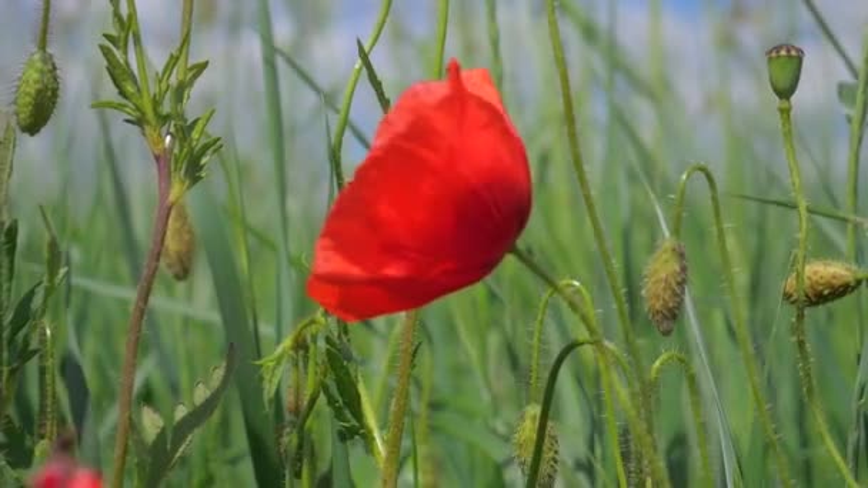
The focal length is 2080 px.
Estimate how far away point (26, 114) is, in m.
0.446
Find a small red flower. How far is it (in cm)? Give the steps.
Location: (424, 203)
Opposite edges: (341, 317), (498, 94)
Span in the image = sqrt((498 - 341)^2 + (317 - 94)^2) = 273 px
Actual span ≈ 5.2 cm
Depth = focal length * actual span / span in the image = 2080 * 5.2 / 273 = 39.6 cm
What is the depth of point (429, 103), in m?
0.396
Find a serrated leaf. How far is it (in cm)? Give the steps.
Location: (343, 393)
Opposite edges: (329, 337), (353, 437)
Span in the image = sqrt((353 - 329)^2 + (437 - 337)^2) = 103 px
Actual span ≈ 2.3 cm
Depth = focal length * actual span / span in the image = 2080 * 2.3 / 103 = 46.4 cm
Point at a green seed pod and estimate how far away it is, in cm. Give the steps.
Location: (665, 284)
Opposite edges: (660, 333), (670, 239)
Span in the image = sqrt((670 - 660)^2 + (333 - 239)^2) = 95 px
Actual span ≈ 2.1 cm
Depth = focal length * actual span / span in the image = 2080 * 2.1 / 95 = 46.0 cm
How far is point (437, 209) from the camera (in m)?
0.396
